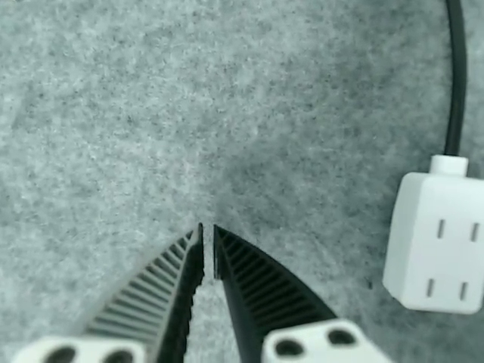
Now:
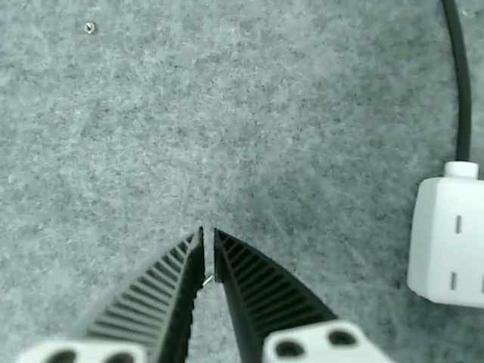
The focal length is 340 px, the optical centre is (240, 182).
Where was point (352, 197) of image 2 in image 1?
[324, 192]
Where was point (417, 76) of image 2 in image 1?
[400, 54]
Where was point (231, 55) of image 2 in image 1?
[185, 27]
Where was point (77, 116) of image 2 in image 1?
[7, 103]
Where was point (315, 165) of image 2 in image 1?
[284, 157]
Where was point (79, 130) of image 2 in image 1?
[9, 121]
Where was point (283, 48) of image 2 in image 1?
[247, 19]
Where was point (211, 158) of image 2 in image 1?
[167, 151]
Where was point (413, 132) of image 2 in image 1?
[392, 119]
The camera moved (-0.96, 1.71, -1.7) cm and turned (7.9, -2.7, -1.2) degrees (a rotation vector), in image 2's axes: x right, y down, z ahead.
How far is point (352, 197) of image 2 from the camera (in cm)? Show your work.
Same point in image 1: (324, 192)
Lens distortion: small
With the camera's turn undone = (324, 192) rotated by (-7.9, 2.7, 1.2) degrees = (342, 242)
Shift in y = 242 − 197 = 45 px
Pixels from centre = 242 − 182 = 60 px
Depth = (focal length × move down − pixels from centre × move ahead) / shift = (340 × 1.71 − 60 × (-1.7)) / 45 = (581.4 − (-102)) / 45 = 683.4 / 45 = 15.2 cm
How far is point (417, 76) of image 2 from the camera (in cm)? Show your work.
Same point in image 1: (400, 54)
Lens distortion: small
With the camera's turn undone = (400, 54) rotated by (-7.9, 2.7, 1.2) degrees = (415, 106)
Shift in y = 106 − 76 = 30 px
Pixels from centre = 106 − 182 = -76 px
Depth = (focal length × move down − pixels from centre × move ahead) / shift = (340 × 1.71 − (-76) × (-1.7)) / 30 = (581.4 − 129.2) / 30 = 452.2 / 30 = 15.1 cm
